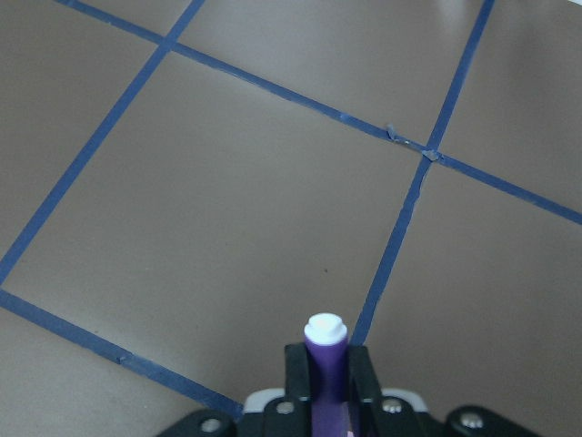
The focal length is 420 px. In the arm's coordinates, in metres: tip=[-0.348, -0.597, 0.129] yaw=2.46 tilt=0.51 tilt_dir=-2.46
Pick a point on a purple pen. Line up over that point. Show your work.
Purple pen: pixel (326, 368)
Spot straight below the gripper: (292, 379)
Gap right in the image ≈ -0.004 m
Gap up in the image ≈ 0.000 m
Image right, in the arm's axes = (cos(yaw), sin(yaw)) = (cos(2.46), sin(2.46)) = (-0.777, 0.630)
Image up, in the arm's axes = (-sin(yaw), cos(yaw)) = (-0.630, -0.777)
Move = gap right × image right + gap up × image up = -0.004 × (-0.777, 0.630) + 0.000 × (-0.630, -0.777) = (0.003, -0.003) m
New position = tip + move = (-0.348, -0.597) + (0.003, -0.003) = (-0.345, -0.600) m
Length of the move = √(0.003² + (-0.003)²) = 0.004 m
Already lined up (within 0.02 m)? 0.004 < 0.02, so yes
